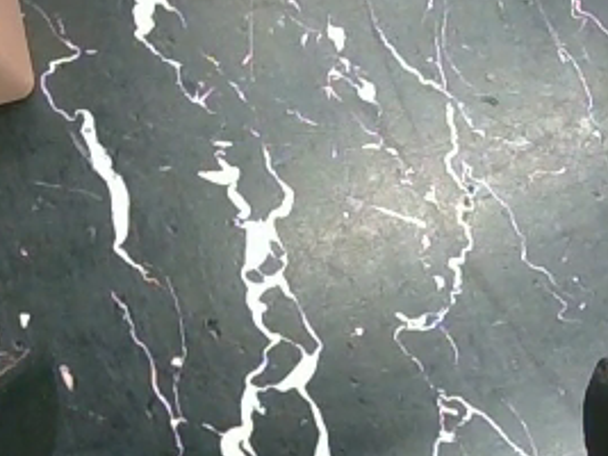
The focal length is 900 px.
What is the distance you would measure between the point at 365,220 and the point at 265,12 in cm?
8.0

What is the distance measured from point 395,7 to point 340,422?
14.3cm

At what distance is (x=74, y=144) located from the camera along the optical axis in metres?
0.309

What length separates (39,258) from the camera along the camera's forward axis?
304 mm

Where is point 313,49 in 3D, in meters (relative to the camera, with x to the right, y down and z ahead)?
(0.003, -0.062, 0.312)

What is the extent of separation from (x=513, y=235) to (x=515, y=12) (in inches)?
3.09

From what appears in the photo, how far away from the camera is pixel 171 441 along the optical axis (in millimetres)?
294

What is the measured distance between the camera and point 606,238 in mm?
300

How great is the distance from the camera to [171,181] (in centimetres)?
30.6

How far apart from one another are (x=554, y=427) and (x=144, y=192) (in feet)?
0.519

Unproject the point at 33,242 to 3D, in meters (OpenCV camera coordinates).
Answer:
(-0.091, 0.005, 0.304)

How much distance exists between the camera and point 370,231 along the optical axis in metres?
0.302

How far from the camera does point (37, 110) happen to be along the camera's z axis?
0.311m

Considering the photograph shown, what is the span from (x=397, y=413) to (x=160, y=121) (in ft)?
0.417

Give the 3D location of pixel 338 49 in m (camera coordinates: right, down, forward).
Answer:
(0.012, -0.062, 0.311)

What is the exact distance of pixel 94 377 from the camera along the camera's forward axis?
11.71 inches

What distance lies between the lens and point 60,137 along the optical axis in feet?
1.015

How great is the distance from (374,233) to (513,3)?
0.310 ft
